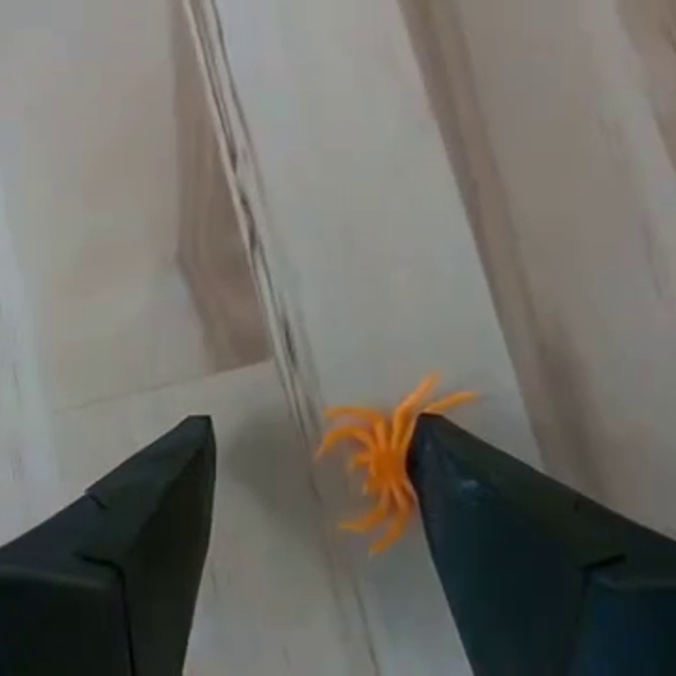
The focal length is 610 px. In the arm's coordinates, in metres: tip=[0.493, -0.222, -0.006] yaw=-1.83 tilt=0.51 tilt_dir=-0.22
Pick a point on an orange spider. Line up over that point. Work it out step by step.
Orange spider: at (385, 457)
Spot straight below the gripper: (323, 449)
Offset right in the image ≈ 0.011 m
Offset up in the image ≈ -0.001 m
Image right, in the arm's axes = (cos(yaw), sin(yaw)) = (cos(-1.83), sin(-1.83)) = (-0.256, -0.967)
Image up, in the arm's axes = (-sin(yaw), cos(yaw)) = (0.967, -0.256)
Move = offset right × image right + offset up × image up = 0.011 × (-0.256, -0.967) + (-0.001) × (0.967, -0.256) = (-0.004, -0.010) m
New position = tip + move = (0.493, -0.222) + (-0.004, -0.010) = (0.489, -0.232) m
Length of the move = √((-0.004)² + (-0.010)²) = 0.011 m
Lined up before moving (within 0.02 m)? 0.011 < 0.02, so yes
